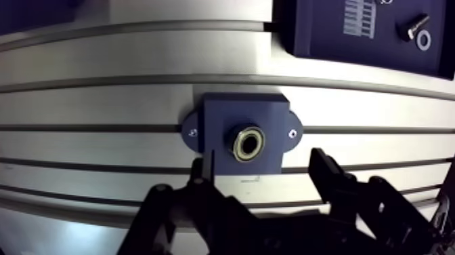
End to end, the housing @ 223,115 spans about 118 mm.
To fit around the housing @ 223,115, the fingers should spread 78 mm.
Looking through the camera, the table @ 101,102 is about 243 mm away.
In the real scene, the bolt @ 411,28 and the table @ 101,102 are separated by 323 mm, point to point.
